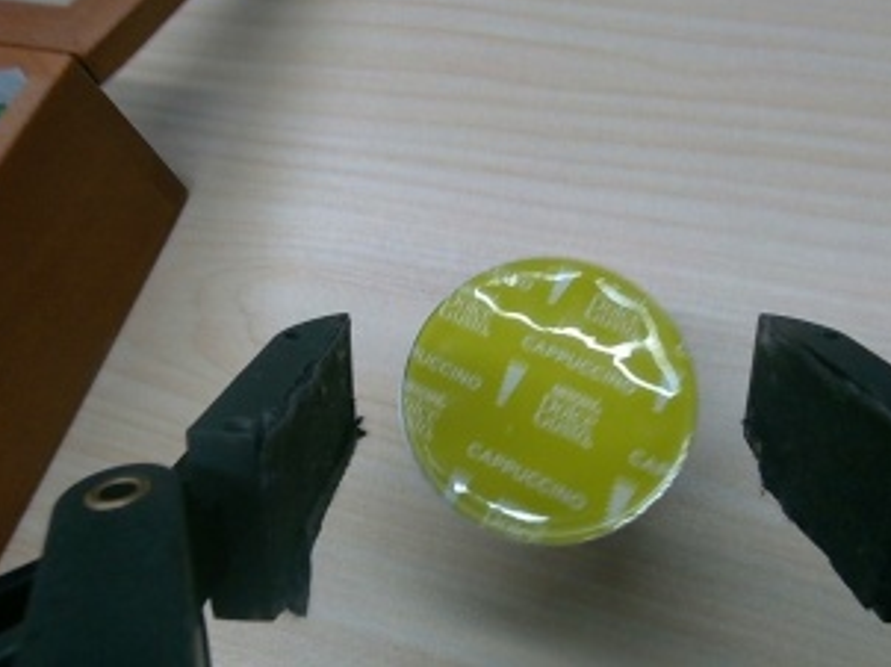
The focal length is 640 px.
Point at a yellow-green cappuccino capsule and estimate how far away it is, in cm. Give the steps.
Position in the image: (550, 379)
Endpoints: (548, 261), (548, 541)
Size in the image = 541 - 261 = 280 px
True size ~ 5.1 cm
Depth = focal length * true size / size in the image = 640 * 5.1 / 280 = 11.7 cm
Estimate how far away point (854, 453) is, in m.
0.073
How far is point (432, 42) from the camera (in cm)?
20.3
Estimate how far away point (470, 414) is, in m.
0.112
